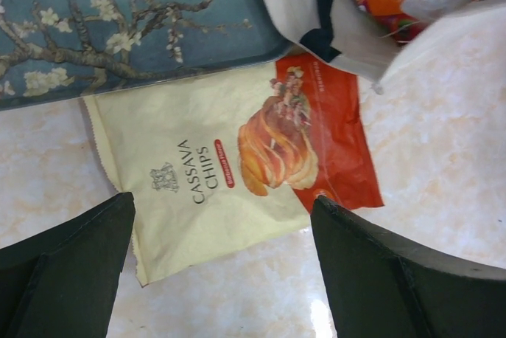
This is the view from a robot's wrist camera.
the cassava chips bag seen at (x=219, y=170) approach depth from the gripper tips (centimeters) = 11.8
